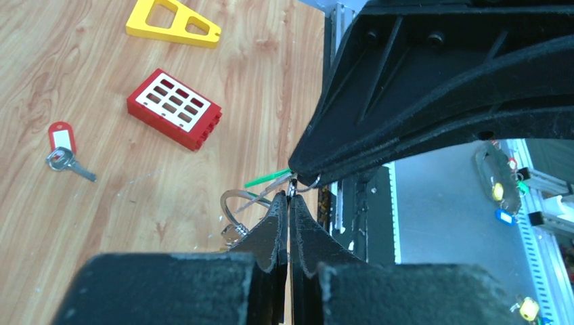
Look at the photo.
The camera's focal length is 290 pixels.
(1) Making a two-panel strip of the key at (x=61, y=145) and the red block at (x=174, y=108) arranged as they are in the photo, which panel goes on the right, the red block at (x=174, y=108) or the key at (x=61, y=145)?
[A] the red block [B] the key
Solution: [A]
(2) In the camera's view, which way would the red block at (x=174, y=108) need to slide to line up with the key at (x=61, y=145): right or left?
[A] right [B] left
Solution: [B]
